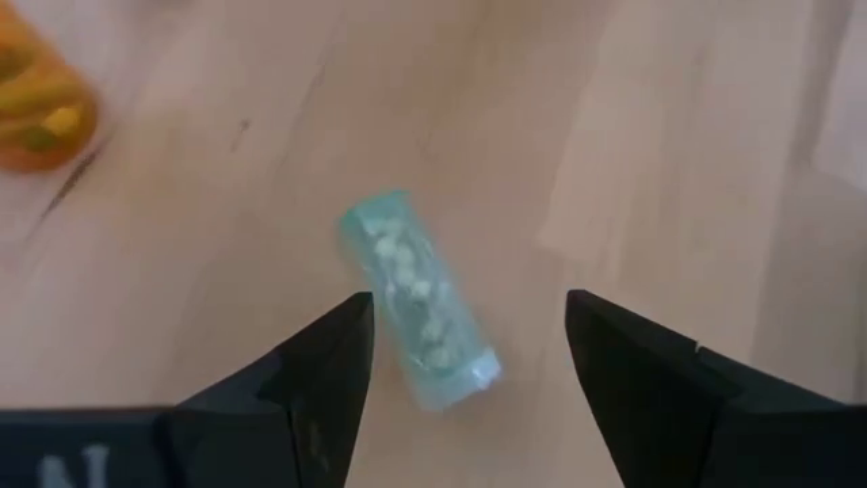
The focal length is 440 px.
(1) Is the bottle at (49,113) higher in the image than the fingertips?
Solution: Yes
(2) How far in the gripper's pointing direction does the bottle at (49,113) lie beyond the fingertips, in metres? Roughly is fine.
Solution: 0.03 meters
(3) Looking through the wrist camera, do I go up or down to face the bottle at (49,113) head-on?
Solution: Up
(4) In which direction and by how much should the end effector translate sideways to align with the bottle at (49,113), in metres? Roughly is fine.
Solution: 0.12 meters to the left
